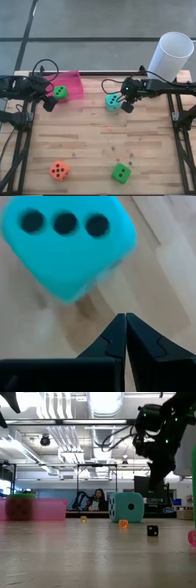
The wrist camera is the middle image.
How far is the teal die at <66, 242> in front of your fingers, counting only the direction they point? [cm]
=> 3.2 cm
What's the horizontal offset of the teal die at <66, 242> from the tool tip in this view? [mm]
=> left by 42 mm
